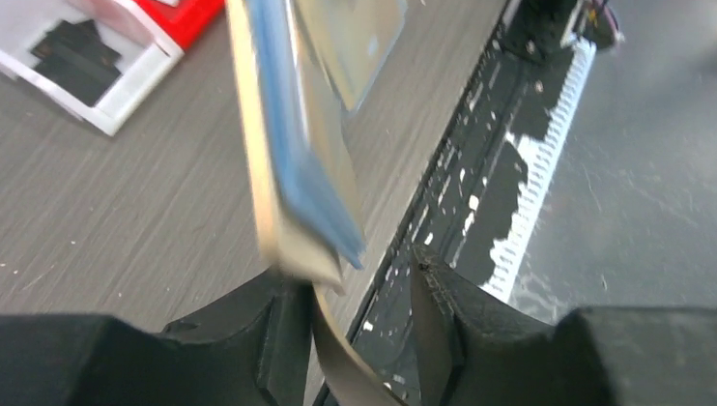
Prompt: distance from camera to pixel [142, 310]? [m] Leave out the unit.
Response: 0.409

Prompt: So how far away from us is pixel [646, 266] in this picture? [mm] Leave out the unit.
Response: 461

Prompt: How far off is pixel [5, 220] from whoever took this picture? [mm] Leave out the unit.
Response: 421

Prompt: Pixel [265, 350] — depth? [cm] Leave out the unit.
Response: 7.6

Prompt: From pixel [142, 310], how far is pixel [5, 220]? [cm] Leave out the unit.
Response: 16.7

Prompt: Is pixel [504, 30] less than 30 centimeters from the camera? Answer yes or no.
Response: no

